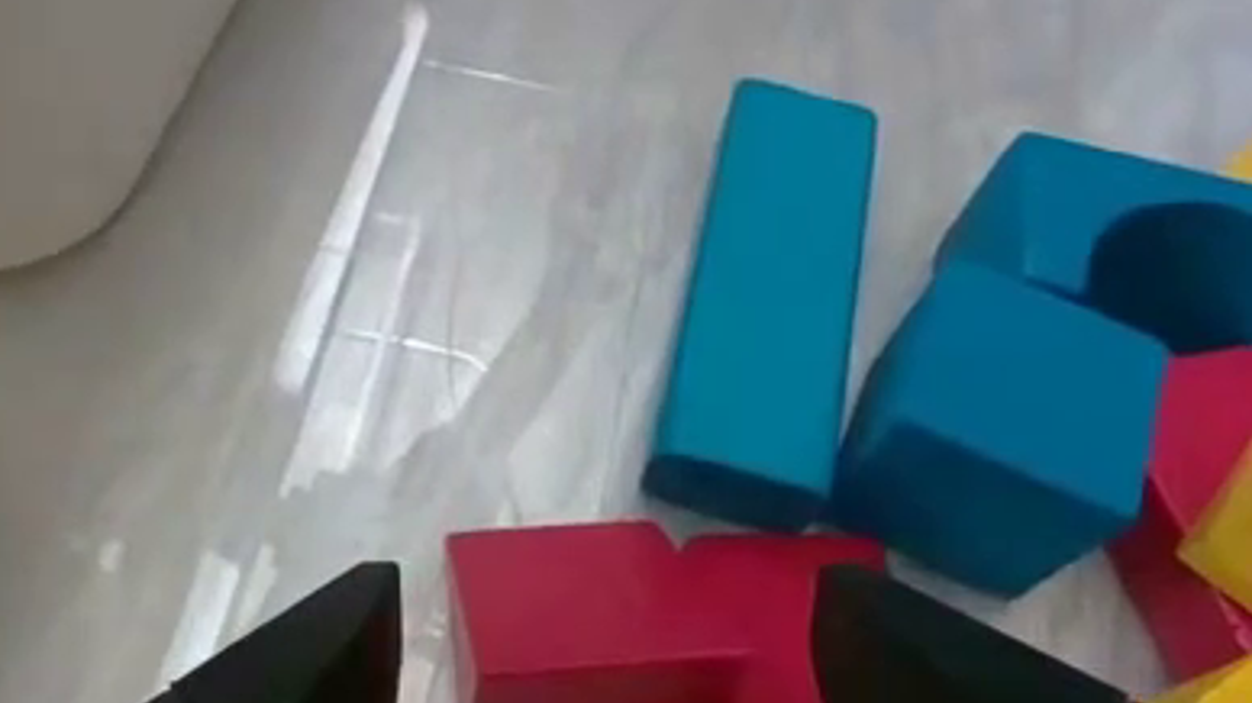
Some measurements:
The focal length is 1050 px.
A gripper closing on the blue block located at (740,465) needs an opening of about 2.4 cm.
From where the picture was taken, the blue block located at (740,465) is about 14.1 cm away.
